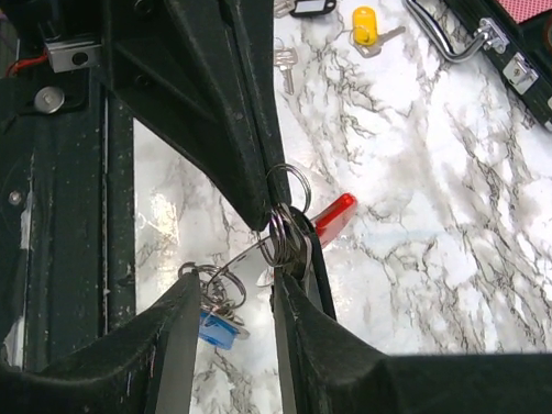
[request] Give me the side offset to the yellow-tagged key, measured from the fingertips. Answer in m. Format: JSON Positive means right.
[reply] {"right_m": 0.115}
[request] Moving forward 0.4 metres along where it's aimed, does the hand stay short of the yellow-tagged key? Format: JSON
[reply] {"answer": false}
